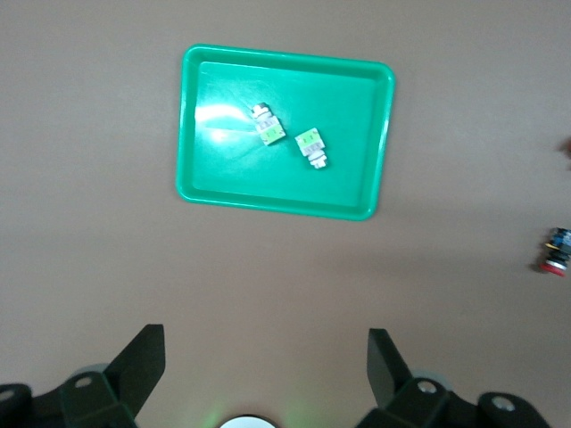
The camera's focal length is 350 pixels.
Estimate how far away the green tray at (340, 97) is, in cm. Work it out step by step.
Real span ≈ 33.5 cm
Opposite edges: (180, 122), (384, 143)
Span in pixels = sqrt((384 - 180)^2 + (143 - 122)^2) = 205 px
Depth = focal length * real span / span in pixels = 350 * 33.5 / 205 = 57.2 cm
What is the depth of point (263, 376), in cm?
67.0
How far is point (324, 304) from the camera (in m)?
0.638
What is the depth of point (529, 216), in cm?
59.8
